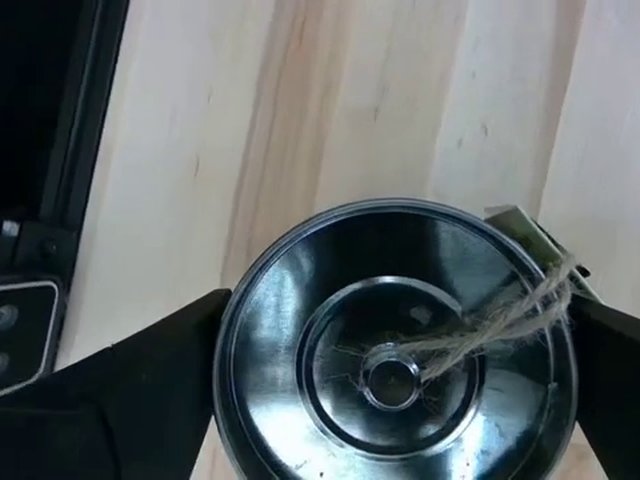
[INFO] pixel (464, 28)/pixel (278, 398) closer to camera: pixel (278, 398)
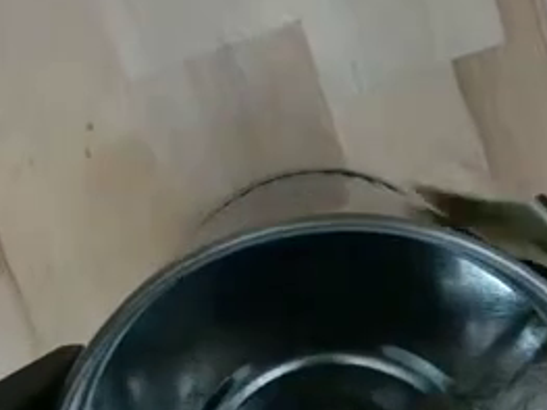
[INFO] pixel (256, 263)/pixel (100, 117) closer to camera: pixel (256, 263)
